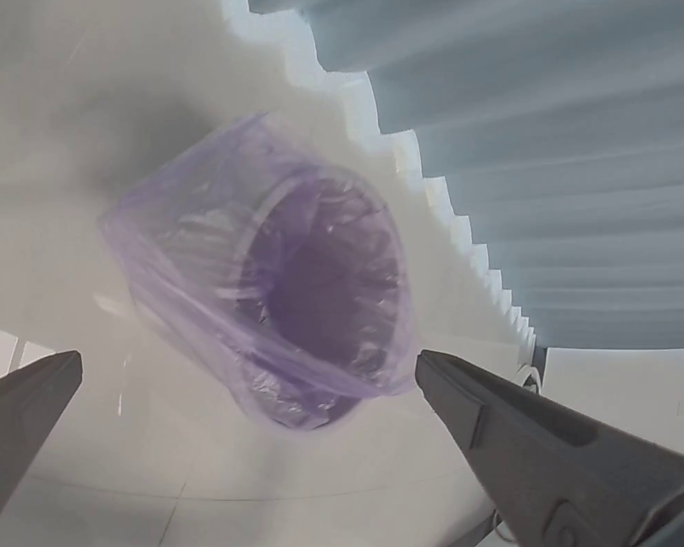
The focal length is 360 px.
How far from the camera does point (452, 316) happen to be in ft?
3.760

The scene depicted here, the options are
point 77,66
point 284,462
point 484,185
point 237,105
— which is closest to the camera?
point 77,66

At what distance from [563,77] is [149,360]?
72.8cm

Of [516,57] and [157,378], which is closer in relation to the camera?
[157,378]

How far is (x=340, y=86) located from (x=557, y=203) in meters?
0.617

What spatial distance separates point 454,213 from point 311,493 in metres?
0.833

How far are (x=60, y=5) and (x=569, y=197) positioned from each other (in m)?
1.067

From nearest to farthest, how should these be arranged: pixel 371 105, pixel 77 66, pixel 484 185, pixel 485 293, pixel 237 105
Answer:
1. pixel 77 66
2. pixel 237 105
3. pixel 371 105
4. pixel 484 185
5. pixel 485 293

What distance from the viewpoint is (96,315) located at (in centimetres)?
35.4

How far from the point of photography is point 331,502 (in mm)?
721

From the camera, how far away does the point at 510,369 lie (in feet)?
5.874

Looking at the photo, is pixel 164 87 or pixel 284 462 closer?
pixel 164 87

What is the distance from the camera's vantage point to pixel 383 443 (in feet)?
2.829

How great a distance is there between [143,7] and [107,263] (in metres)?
0.349

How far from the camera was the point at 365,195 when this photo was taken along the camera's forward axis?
0.370m

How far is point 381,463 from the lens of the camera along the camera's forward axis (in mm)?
861

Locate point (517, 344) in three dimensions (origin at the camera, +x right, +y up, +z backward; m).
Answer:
(0.892, -0.379, -1.859)

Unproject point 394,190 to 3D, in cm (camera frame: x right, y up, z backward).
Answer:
(12.8, 19.0, -85.8)

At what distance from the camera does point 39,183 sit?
28.5 centimetres

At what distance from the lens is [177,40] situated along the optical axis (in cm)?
39.0

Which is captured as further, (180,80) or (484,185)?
(484,185)

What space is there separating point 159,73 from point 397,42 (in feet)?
1.211

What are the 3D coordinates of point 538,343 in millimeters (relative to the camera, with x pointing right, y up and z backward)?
(1155, -440, -2119)
